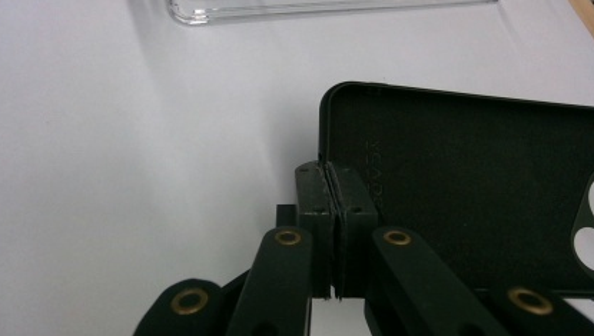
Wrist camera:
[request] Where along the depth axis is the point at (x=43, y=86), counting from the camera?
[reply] Close to 13 centimetres.
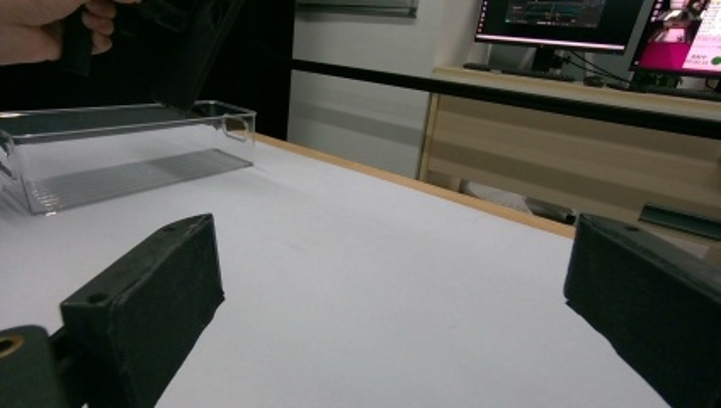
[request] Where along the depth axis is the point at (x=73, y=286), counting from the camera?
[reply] Close to 25 centimetres.
